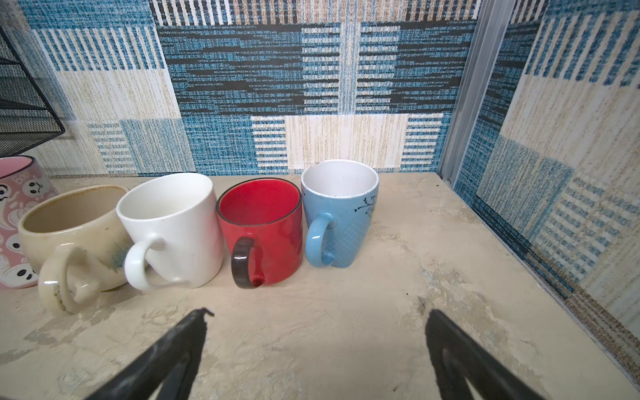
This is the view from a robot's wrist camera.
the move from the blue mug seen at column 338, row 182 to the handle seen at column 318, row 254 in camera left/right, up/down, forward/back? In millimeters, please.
Left: 25 mm; down: 63 mm; back: 80 mm
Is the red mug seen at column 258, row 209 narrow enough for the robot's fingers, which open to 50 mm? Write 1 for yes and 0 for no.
0
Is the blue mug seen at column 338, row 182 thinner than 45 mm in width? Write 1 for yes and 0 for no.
0
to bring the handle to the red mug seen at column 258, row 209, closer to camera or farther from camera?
Farther
